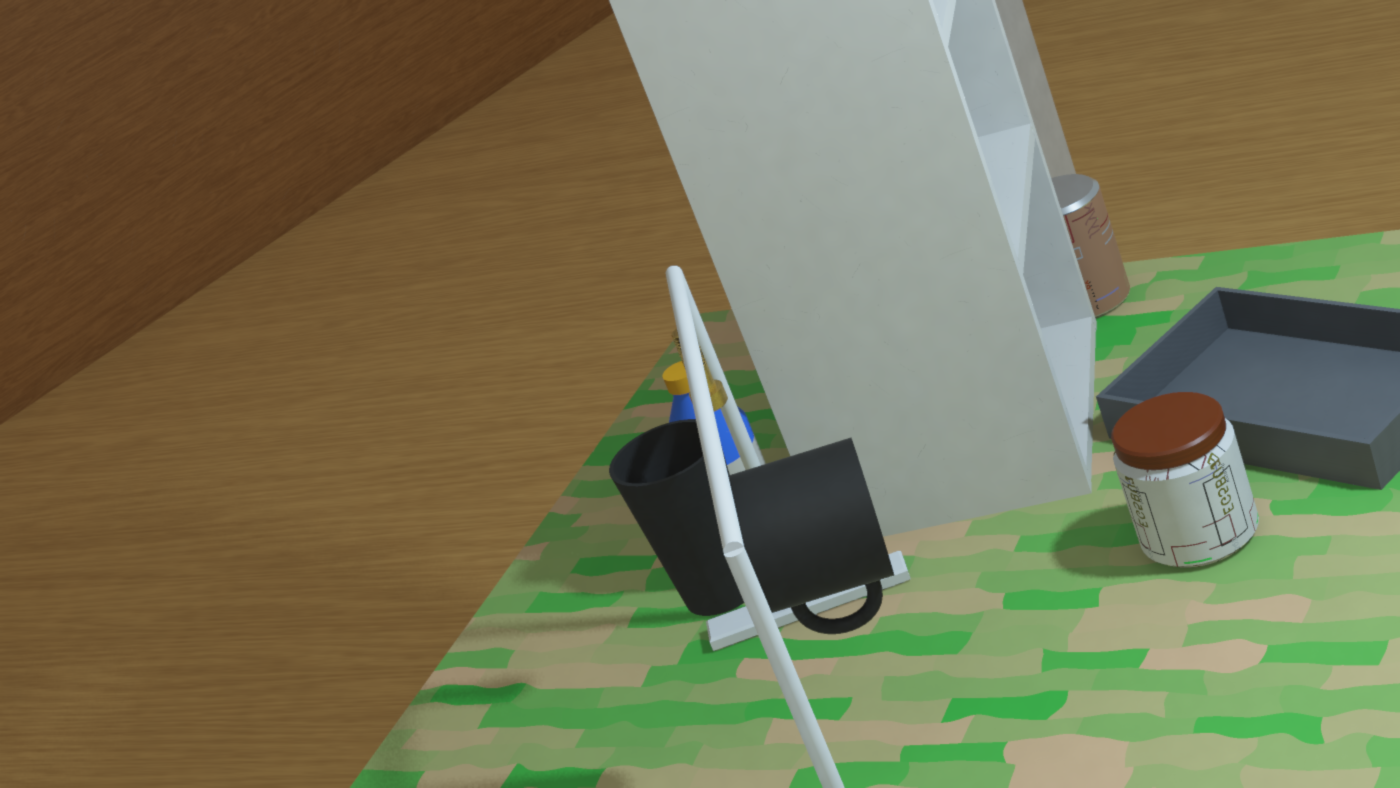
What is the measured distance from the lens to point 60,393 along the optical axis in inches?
175.96

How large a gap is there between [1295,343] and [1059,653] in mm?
392

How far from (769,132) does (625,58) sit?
11.077 ft

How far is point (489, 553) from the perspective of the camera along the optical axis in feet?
10.904

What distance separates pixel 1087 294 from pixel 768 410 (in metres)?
0.301

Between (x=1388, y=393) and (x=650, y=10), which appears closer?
(x=650, y=10)

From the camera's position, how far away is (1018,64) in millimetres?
3319

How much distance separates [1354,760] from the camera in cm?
142.0

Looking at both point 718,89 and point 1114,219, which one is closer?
point 718,89

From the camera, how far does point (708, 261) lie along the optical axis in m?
3.925

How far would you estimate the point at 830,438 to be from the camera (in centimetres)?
178.7

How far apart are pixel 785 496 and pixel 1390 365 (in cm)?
62.9

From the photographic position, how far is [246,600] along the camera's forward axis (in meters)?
3.464

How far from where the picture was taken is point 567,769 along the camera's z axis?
1.707 meters

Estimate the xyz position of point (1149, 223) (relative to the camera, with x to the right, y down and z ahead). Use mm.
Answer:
(674, -256, 3475)

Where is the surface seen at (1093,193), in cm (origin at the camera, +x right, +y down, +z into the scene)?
(33.3, -17.0, 196.5)

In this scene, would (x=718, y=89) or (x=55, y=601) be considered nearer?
(x=718, y=89)
